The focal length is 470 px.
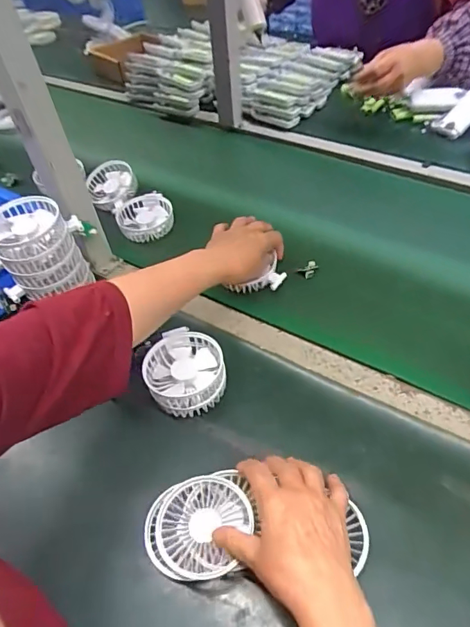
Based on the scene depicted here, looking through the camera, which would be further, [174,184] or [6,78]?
[174,184]

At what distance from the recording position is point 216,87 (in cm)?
97.1

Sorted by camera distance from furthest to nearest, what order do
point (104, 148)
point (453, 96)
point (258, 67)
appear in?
point (104, 148) > point (258, 67) > point (453, 96)

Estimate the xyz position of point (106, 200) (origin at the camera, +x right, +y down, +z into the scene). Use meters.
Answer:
(-0.213, -0.188, 0.782)

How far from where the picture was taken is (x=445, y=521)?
0.445 meters

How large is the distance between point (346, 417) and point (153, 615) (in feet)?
0.869

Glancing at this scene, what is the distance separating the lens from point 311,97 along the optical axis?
92.8 cm

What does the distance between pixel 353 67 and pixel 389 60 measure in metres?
0.255

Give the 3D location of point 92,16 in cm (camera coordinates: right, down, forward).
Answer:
(-35.7, -74.4, 117.9)

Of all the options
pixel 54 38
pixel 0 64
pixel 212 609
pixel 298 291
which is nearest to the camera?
pixel 212 609

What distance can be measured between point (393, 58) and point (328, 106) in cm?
17.3

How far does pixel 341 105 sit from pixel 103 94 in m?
0.538

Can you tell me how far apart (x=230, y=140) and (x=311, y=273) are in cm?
39.6

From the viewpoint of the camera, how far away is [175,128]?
97.1 centimetres

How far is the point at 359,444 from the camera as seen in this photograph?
0.494 metres

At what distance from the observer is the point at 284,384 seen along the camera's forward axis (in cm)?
54.7

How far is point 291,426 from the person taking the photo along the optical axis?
526 millimetres

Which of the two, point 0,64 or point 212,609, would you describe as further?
point 0,64

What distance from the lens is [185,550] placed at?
428mm

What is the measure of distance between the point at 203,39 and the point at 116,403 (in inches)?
34.30

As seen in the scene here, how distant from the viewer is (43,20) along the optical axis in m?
1.300

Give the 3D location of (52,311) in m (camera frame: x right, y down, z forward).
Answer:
(-0.158, -0.001, 0.407)

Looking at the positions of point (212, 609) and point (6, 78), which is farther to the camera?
point (6, 78)
